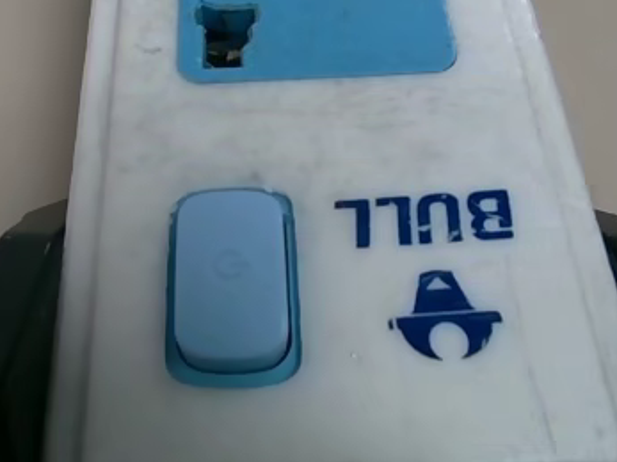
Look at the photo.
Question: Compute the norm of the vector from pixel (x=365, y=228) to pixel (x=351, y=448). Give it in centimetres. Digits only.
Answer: 2.2

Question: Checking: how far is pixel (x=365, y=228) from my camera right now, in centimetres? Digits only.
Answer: 7.6

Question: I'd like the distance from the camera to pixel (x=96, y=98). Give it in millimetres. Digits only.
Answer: 80

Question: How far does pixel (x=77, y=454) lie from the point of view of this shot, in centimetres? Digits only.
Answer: 6.5

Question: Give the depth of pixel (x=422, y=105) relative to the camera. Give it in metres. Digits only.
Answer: 0.082

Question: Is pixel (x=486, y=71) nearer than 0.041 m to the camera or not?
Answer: no

